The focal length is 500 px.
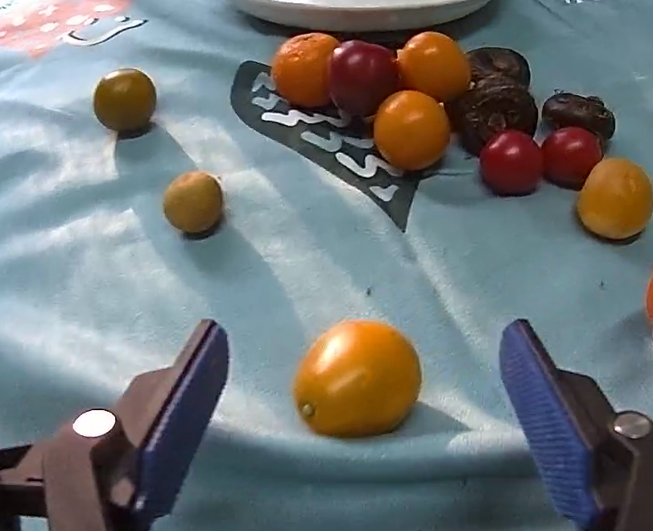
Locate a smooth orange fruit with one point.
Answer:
(357, 378)

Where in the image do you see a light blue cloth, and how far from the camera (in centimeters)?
(41,292), 20.1 centimeters

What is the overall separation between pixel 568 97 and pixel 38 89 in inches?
14.09

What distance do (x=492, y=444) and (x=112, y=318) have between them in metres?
0.153

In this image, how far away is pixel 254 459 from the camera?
0.501 feet

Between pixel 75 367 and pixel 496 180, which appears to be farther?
pixel 496 180

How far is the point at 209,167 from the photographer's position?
0.811 feet

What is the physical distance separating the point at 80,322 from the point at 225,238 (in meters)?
0.075

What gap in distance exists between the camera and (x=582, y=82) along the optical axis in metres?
0.283

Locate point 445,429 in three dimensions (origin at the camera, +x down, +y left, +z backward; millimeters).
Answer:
(57, -39, -159)

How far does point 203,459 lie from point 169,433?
8.1 centimetres

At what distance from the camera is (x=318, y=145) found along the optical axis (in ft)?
0.832

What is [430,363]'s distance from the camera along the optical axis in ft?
0.580

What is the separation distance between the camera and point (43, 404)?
0.165 m

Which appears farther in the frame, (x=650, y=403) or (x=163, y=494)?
(x=650, y=403)

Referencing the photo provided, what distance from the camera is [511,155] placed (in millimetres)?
213

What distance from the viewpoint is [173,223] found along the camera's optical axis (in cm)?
21.3

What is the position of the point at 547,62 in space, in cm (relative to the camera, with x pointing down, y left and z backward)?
(-13.9, -15.4, -30.1)
